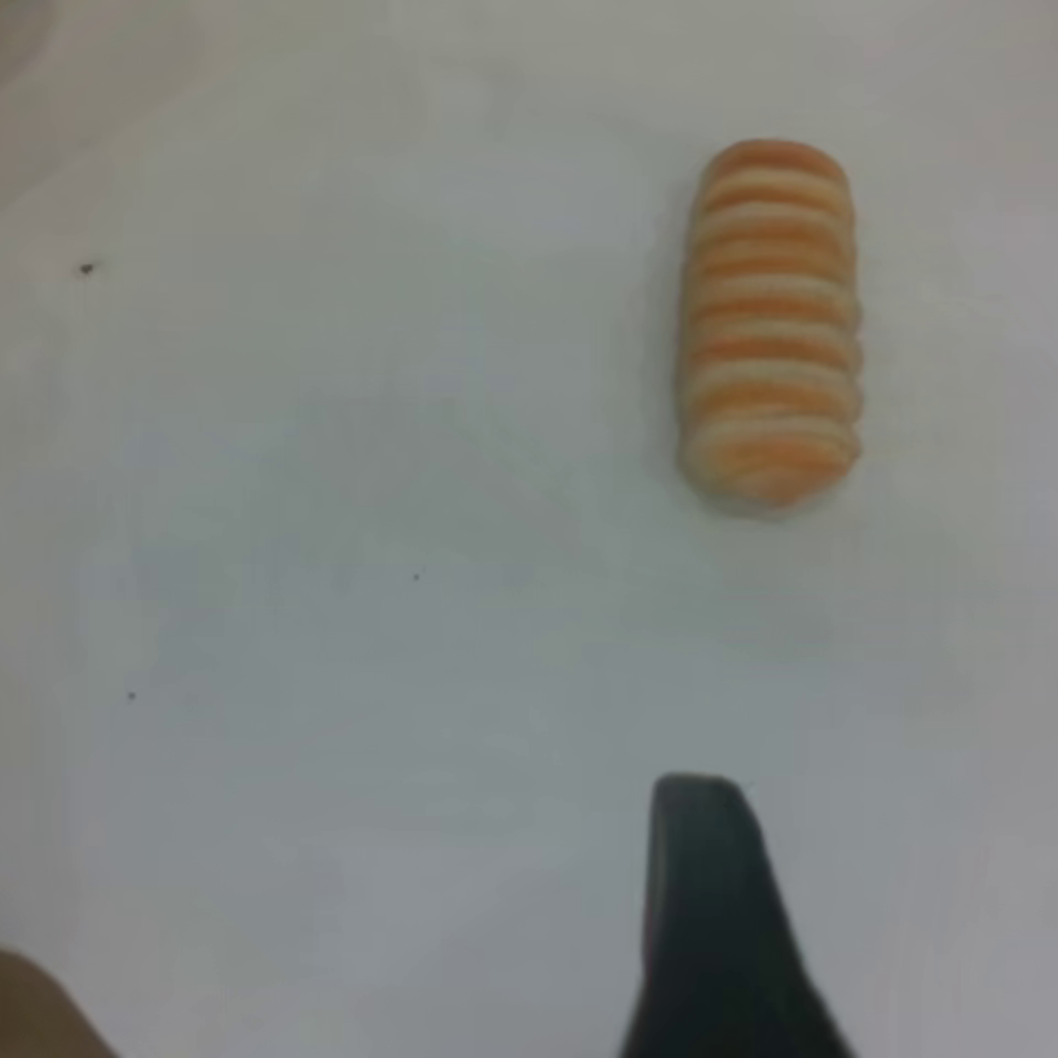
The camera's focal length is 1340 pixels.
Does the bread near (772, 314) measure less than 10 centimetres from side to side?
yes
